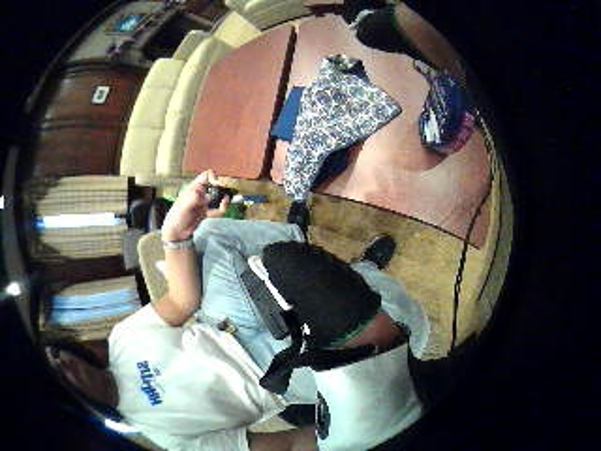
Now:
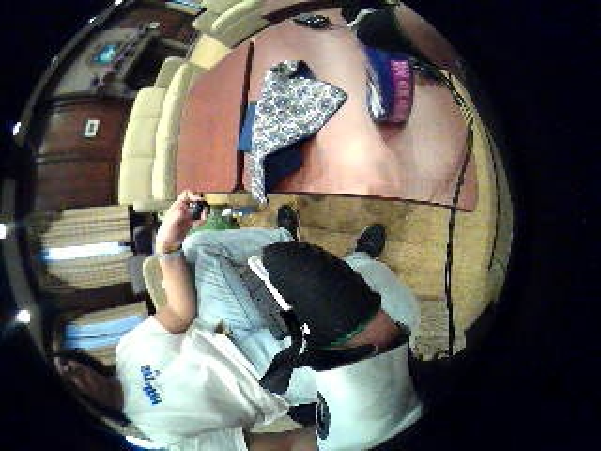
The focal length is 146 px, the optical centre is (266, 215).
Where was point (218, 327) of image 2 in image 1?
[223, 324]
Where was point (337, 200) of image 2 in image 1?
[352, 205]
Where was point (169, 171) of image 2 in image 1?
[178, 147]
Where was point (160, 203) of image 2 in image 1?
[164, 179]
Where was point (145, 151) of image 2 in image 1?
[153, 122]
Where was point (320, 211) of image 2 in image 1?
[333, 213]
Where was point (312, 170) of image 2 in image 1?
[354, 175]
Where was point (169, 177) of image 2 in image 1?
[177, 152]
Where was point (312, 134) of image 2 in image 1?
[363, 138]
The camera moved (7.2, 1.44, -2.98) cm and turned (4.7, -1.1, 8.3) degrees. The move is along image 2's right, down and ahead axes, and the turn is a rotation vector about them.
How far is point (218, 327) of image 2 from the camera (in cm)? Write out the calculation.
Same point in image 1: (223, 324)
Lens distortion: too large to triangulate
Estimated depth ≈ 34.1 cm
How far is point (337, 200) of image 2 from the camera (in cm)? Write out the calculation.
Same point in image 1: (352, 205)
Lens distortion: too large to triangulate
Estimated depth ≈ 62.8 cm
